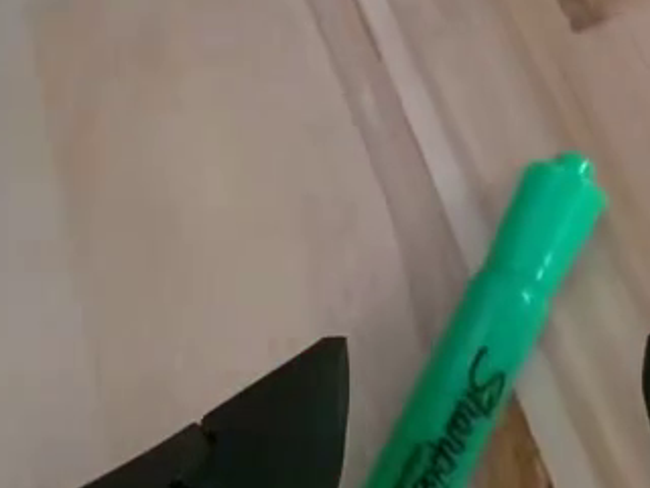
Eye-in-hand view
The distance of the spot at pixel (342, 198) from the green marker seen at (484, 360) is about 5 cm.
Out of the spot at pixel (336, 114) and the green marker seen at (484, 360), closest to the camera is the green marker seen at (484, 360).
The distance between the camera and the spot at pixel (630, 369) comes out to 12 cm.
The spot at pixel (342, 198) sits 15 cm from the camera.
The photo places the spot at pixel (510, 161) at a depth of 14 cm.
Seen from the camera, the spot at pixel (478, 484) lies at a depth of 13 cm.
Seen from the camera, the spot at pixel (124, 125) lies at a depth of 17 cm.
